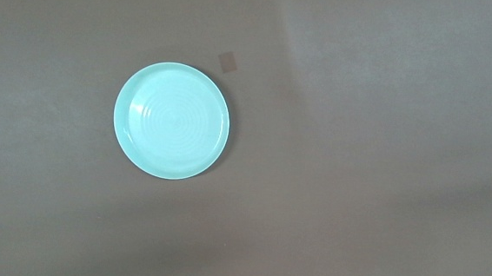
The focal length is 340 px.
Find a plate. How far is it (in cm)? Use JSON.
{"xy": [171, 113], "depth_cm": 54.9}
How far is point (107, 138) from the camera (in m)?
0.56
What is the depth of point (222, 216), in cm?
58.0
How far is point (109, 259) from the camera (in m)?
0.59
